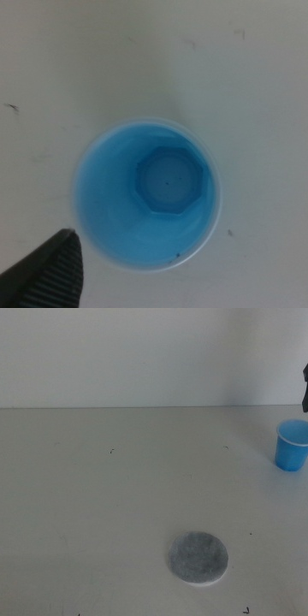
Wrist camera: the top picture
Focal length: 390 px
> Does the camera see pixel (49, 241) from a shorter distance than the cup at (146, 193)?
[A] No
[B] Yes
[B]
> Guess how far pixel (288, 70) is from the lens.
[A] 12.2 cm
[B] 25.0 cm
[B]
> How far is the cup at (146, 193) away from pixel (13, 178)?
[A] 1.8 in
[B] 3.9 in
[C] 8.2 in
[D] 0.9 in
[B]
